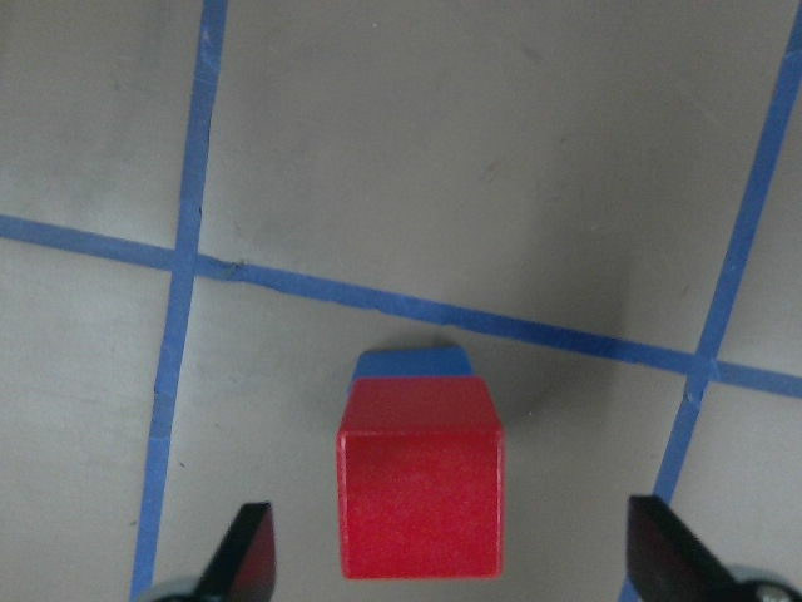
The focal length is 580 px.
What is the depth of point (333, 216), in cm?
25.2
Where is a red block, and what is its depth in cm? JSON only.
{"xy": [419, 439], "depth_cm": 16.3}
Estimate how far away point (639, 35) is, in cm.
23.7
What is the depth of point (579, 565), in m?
0.283
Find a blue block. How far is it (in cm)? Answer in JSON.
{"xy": [441, 360], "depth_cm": 24.3}
